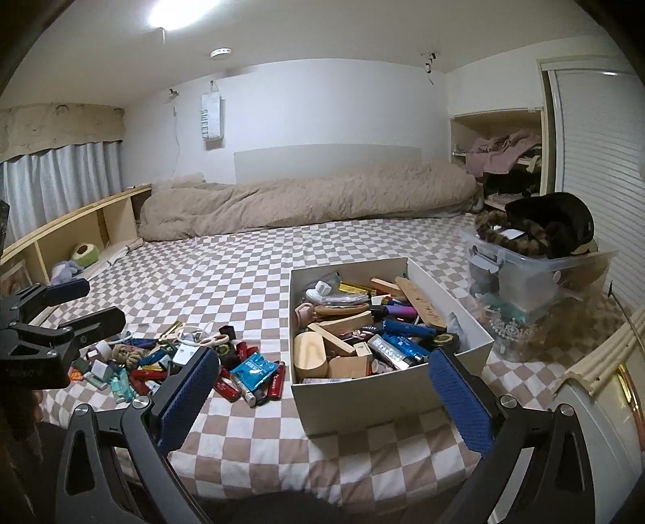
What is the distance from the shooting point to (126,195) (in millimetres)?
956

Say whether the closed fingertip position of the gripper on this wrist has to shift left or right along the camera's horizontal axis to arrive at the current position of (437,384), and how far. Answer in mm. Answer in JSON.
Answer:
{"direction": "right", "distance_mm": 50}

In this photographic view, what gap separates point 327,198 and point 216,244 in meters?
0.549

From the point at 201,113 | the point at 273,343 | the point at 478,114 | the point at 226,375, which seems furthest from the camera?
the point at 201,113

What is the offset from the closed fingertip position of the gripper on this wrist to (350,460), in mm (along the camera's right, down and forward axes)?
(30, 187, 113)

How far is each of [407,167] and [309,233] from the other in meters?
0.748

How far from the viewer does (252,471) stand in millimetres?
231

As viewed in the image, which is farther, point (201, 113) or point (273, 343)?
point (201, 113)

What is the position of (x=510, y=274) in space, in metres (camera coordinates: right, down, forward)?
(0.297, -0.005, 0.318)

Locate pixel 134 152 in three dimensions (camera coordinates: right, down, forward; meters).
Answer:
(-1.277, -0.836, 1.135)

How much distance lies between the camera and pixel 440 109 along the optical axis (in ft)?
4.010

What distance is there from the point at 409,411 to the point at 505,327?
0.239m

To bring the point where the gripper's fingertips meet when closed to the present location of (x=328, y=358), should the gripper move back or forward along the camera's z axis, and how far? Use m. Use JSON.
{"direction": "forward", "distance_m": 0.200}

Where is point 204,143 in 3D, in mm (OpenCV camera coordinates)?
(-722, -802, 1212)

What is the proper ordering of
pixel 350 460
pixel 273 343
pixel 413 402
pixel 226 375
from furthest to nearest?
pixel 273 343
pixel 226 375
pixel 413 402
pixel 350 460

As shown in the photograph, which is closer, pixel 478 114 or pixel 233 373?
pixel 233 373

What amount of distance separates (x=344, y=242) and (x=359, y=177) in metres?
0.473

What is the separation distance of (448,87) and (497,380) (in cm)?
171.0

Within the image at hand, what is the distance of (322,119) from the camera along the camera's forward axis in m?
1.232

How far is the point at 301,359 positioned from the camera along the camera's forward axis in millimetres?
306

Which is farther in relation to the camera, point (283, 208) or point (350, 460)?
point (283, 208)

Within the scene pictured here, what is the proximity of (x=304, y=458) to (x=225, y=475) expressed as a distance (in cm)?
10.8

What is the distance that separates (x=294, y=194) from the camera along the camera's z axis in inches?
46.46

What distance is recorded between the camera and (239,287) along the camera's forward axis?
67.3 centimetres

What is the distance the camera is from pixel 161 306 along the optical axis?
60.0 cm

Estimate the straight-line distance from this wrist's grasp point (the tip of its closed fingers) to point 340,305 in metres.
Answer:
0.306

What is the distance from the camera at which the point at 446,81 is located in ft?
3.639
